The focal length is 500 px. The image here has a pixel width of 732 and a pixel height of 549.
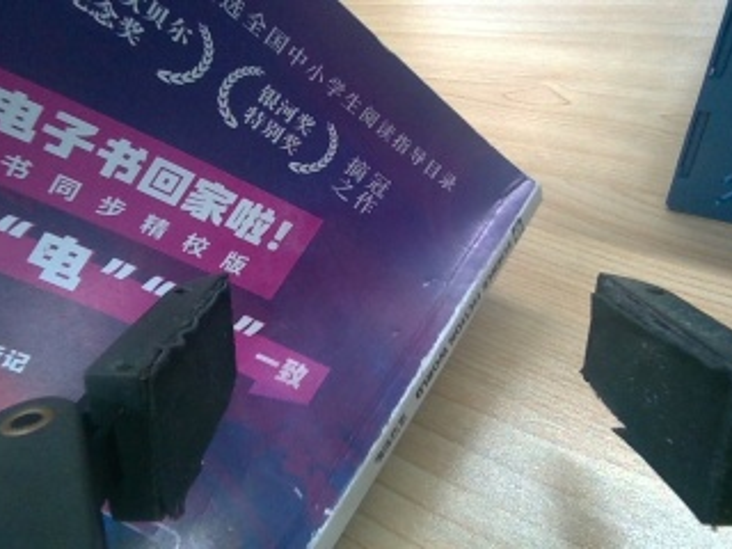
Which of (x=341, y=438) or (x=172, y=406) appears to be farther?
(x=341, y=438)

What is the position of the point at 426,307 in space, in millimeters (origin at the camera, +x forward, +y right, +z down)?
(126, 15, 8)

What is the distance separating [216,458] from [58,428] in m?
0.056

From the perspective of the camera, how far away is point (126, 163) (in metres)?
0.099

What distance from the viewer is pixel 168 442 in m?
0.063

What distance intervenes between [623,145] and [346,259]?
14.5 centimetres

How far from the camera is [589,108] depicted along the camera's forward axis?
8.55 inches

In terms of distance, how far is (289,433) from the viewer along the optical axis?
11.0cm

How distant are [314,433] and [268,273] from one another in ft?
0.124

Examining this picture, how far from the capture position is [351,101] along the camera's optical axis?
10.4cm

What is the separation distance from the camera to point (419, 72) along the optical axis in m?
0.268

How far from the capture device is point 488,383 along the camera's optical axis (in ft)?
0.490

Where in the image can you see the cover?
[170,229]

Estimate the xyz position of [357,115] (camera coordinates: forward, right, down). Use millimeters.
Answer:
(105, -2, -34)

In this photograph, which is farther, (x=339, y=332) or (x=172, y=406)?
(x=339, y=332)

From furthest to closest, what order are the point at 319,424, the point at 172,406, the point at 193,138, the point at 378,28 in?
the point at 378,28
the point at 319,424
the point at 193,138
the point at 172,406

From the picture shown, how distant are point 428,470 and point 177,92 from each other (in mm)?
112

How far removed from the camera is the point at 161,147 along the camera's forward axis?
92 millimetres
